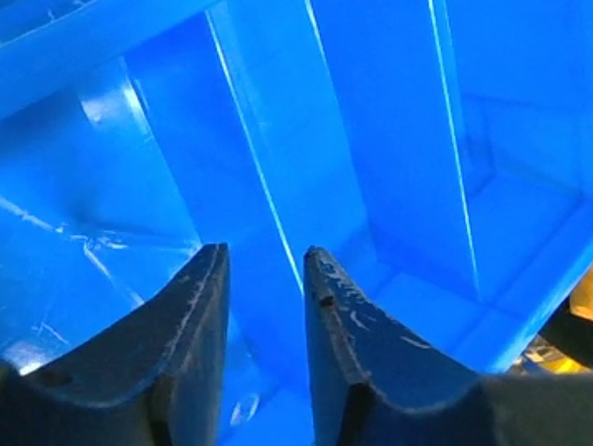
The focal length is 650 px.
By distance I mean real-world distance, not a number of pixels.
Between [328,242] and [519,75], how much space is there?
117mm

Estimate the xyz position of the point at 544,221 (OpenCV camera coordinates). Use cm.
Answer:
(11.7, -0.1, 31.1)

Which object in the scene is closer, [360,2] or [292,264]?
[292,264]

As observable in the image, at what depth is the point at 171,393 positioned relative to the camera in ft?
0.264

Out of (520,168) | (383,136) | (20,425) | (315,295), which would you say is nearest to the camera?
(20,425)

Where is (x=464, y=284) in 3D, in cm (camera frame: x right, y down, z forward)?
(7.2, 2.6, 28.2)

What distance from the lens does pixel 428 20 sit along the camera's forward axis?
20.9cm

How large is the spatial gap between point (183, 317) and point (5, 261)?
120 millimetres

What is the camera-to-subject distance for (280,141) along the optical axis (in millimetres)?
257

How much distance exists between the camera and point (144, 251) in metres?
0.230

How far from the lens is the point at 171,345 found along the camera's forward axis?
0.089 m

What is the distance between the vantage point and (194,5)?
12.1 centimetres

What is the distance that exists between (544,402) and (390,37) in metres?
0.204

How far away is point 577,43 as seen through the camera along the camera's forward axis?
26.6 cm

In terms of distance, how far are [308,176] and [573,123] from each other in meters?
0.124

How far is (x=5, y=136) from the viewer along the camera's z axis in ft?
0.604

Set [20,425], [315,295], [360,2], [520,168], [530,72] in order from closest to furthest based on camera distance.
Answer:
[20,425] → [315,295] → [360,2] → [530,72] → [520,168]

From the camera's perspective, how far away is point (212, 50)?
0.156 metres

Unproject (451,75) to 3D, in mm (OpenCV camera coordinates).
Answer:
(77, -74, 320)

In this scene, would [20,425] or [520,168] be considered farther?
[520,168]

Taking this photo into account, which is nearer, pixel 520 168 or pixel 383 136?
pixel 383 136

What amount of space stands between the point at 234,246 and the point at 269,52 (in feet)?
0.247

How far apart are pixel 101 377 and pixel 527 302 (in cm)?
23.5
